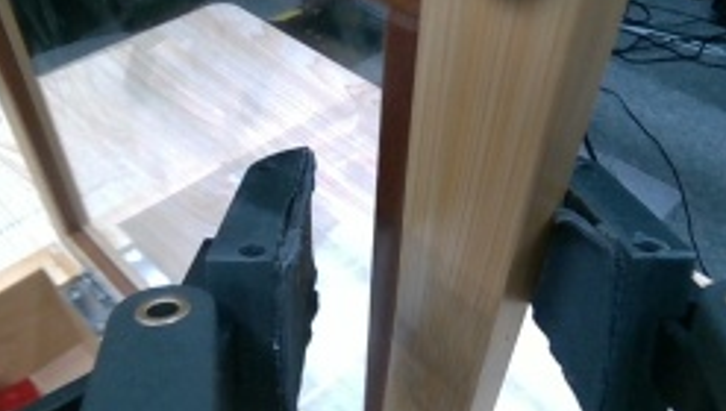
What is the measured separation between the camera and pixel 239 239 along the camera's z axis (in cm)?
7.6

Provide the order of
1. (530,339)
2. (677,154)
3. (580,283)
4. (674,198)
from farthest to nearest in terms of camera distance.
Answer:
(677,154) → (674,198) → (530,339) → (580,283)

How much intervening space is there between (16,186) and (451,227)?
0.445 metres

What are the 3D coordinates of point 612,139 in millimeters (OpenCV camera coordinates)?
(587, -156, 1488)

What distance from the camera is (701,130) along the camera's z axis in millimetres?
1510

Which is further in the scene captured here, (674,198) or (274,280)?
(674,198)

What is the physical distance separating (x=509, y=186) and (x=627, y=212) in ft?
0.066

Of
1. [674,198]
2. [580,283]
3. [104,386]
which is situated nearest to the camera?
[104,386]

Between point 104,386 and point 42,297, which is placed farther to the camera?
point 42,297

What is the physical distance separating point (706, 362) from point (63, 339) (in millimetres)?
338

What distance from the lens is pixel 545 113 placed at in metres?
0.063

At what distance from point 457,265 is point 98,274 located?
25.2cm

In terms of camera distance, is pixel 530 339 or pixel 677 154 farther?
pixel 677 154

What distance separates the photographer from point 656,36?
179.4 cm

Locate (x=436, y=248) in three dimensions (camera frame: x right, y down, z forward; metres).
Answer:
(0.009, 0.005, 0.082)

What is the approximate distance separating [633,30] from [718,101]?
0.347m

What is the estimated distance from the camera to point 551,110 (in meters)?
0.062

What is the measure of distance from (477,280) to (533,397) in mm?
290

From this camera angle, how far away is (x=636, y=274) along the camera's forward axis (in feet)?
0.237

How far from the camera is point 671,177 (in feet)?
4.591

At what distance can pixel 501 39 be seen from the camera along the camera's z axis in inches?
2.40

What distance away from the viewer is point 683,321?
0.075m

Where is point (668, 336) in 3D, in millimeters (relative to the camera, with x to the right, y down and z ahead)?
(35, 15, 73)
